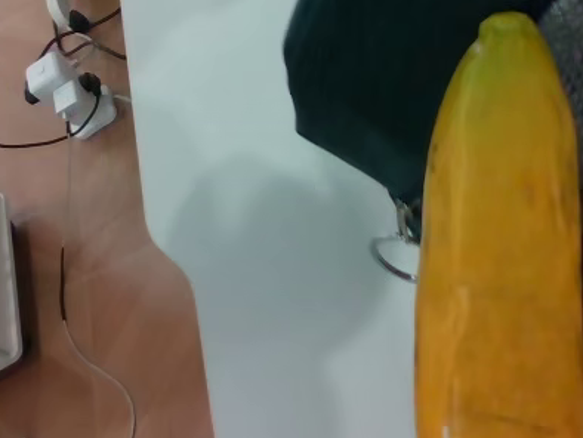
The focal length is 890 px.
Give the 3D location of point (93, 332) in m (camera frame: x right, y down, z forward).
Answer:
(-0.369, 0.211, 1.697)

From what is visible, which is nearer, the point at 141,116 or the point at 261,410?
the point at 261,410

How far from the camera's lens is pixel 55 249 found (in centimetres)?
182.7

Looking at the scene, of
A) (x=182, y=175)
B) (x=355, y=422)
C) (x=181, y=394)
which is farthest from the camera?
(x=181, y=394)

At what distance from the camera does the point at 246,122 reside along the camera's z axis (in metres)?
0.518

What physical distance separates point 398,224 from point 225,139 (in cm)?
13.0

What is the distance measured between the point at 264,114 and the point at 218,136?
0.031 metres

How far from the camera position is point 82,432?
1.622 meters

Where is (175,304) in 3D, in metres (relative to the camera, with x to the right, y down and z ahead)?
(-0.210, 0.153, 1.633)

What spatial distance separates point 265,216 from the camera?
0.482 metres

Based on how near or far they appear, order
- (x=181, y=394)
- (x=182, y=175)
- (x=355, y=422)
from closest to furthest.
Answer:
(x=355, y=422) → (x=182, y=175) → (x=181, y=394)

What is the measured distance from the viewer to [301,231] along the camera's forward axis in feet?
1.532

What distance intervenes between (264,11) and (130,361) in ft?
3.849

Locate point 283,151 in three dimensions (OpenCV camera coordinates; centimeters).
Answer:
(-0.5, -3.7, 49.6)

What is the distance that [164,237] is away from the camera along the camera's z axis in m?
0.508

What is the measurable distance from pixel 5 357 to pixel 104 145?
47.0 centimetres

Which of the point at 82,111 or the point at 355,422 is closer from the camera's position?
the point at 355,422

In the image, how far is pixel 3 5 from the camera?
224.5 centimetres

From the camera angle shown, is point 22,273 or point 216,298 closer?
point 216,298

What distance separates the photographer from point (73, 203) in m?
1.853

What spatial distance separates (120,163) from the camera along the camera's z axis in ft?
6.022

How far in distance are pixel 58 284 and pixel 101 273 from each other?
0.105m

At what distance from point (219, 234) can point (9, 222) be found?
4.928 ft
